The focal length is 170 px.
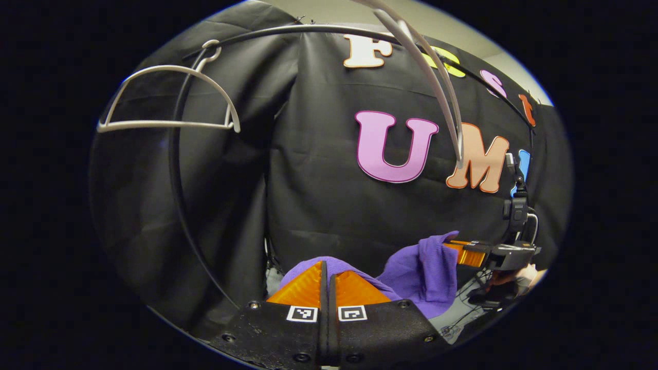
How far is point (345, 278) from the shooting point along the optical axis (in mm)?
112

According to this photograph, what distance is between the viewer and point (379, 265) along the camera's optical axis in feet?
2.214

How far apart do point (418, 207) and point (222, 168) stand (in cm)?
71.2

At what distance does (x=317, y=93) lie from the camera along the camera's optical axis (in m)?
0.552

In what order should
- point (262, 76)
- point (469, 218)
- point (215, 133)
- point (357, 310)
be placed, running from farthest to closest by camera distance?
point (469, 218) > point (262, 76) > point (215, 133) > point (357, 310)

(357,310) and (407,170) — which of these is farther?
(407,170)

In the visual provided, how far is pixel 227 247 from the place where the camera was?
1.667 feet

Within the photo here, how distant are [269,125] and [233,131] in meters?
0.167

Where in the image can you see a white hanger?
(169, 97)

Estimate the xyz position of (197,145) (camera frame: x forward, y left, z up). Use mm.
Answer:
(327, 364, 132)

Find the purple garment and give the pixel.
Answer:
(422, 269)

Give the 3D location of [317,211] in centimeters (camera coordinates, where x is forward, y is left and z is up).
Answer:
(67.2, 5.2, -11.2)

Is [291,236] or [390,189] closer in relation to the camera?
[390,189]

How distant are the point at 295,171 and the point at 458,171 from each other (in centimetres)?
63.9

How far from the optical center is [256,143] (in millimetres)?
542

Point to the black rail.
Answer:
(288, 30)

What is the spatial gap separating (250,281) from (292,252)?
0.297 meters

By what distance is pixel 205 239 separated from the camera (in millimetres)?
410

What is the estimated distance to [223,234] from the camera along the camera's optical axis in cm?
48.8

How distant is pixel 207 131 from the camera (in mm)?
342
